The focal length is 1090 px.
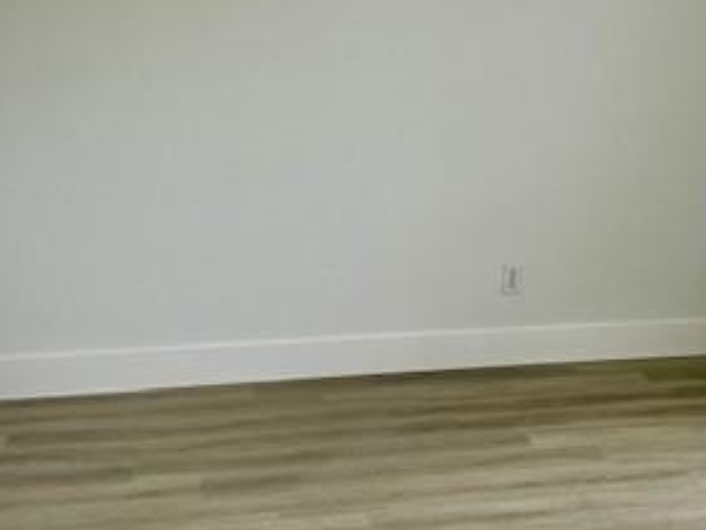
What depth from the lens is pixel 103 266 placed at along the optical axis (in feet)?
14.2

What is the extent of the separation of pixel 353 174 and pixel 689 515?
1.88 m

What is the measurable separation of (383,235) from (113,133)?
1109 mm

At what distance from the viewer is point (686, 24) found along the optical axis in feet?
14.4

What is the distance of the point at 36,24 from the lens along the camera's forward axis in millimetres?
4114

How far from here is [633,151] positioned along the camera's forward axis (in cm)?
448

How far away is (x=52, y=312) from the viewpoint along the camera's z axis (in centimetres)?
435

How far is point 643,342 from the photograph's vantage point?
4.66 metres

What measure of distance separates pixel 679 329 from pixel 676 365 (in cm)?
19

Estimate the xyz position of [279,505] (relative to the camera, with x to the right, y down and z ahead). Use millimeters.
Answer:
(-213, 720, 3399)

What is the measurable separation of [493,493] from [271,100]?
5.75ft

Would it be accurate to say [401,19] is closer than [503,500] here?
No

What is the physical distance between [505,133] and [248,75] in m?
1.05

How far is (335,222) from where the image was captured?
14.4ft

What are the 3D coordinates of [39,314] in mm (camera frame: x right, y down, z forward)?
(-1178, 180, 4348)

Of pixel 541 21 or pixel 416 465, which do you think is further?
pixel 541 21

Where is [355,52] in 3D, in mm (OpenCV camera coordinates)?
(12, -836, 4256)

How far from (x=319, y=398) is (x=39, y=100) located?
1.53m

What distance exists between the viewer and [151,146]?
4.25m

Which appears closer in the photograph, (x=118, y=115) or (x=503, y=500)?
(x=503, y=500)

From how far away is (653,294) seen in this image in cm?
464
